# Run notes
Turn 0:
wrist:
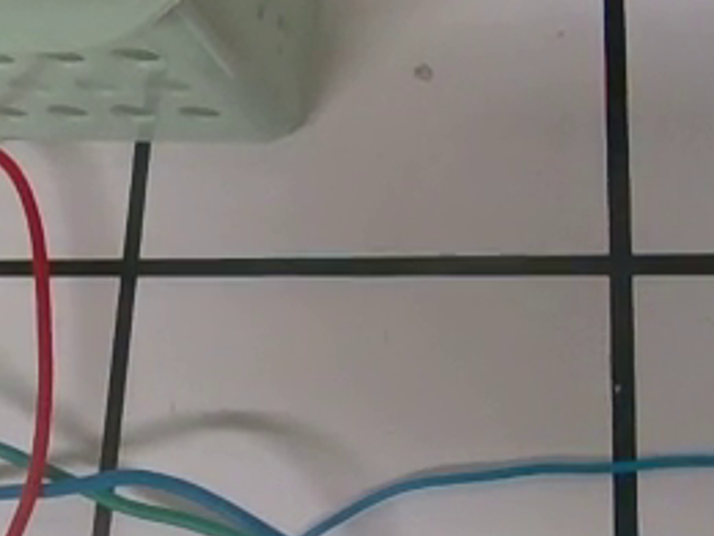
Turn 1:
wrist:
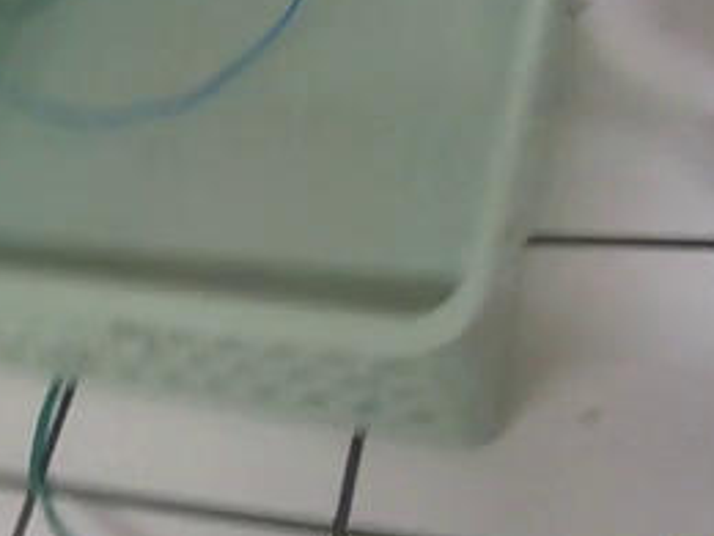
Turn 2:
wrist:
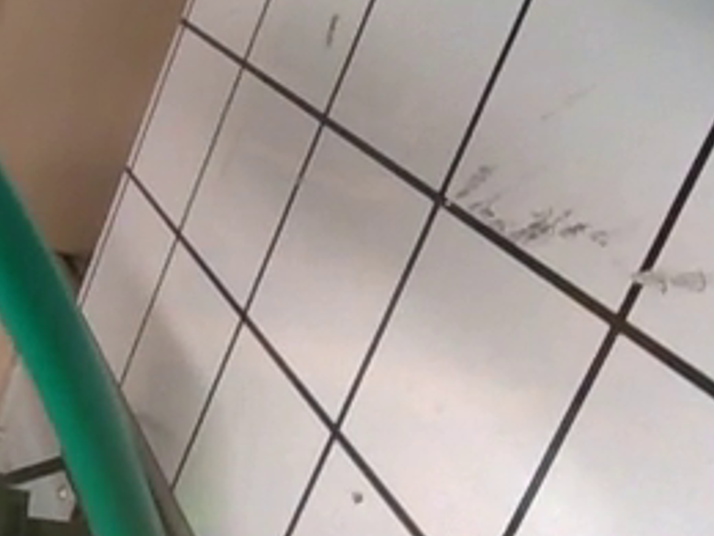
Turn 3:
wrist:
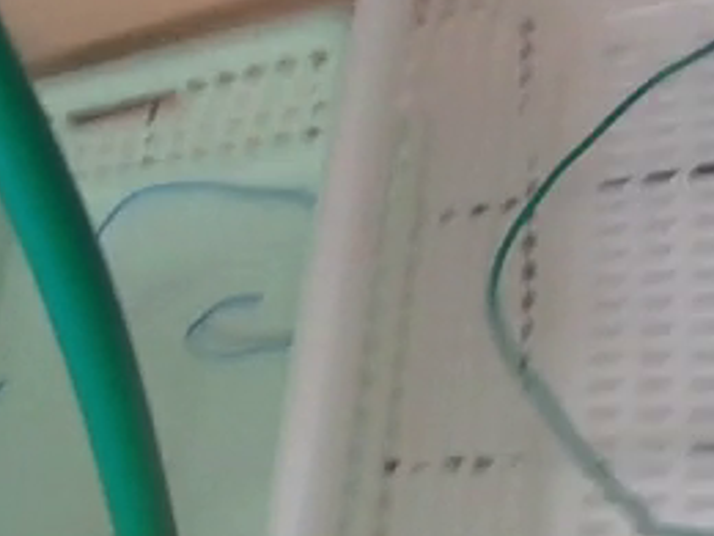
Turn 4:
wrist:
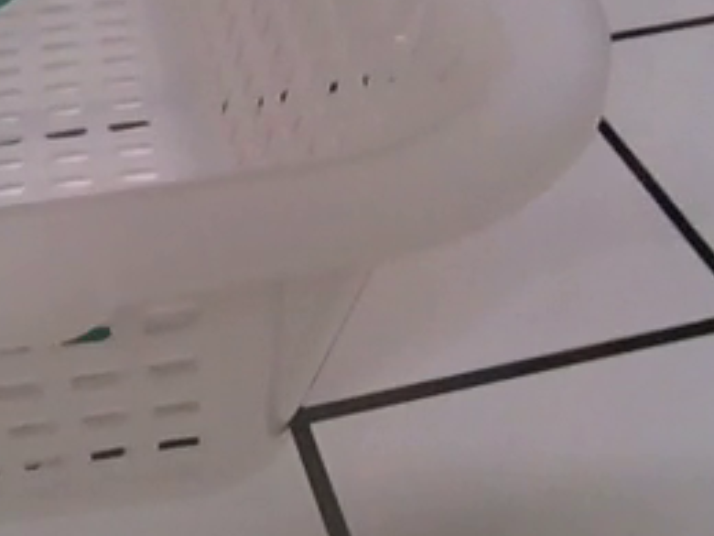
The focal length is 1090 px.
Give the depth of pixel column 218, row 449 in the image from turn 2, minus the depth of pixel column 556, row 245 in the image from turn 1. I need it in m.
0.16
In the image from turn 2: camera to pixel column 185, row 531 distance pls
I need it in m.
0.51
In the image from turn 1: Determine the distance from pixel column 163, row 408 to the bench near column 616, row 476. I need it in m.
0.13
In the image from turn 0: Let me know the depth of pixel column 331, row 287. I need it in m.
0.22
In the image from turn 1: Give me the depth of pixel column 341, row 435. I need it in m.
0.32
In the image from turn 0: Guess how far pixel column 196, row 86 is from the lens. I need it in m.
0.20
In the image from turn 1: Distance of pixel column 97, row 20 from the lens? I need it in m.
0.45
